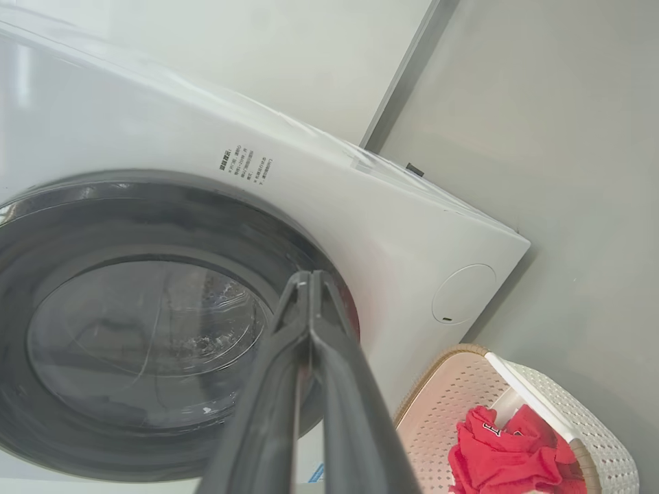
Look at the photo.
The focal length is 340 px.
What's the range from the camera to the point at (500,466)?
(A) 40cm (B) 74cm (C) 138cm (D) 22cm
A
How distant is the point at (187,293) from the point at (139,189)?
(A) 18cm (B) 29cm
A
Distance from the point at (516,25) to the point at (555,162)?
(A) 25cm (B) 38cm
B
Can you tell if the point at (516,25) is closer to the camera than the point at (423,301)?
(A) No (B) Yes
A
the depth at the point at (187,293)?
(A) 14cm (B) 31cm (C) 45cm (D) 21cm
C
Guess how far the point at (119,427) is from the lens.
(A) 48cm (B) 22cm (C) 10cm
A
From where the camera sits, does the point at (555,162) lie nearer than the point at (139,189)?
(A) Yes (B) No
B
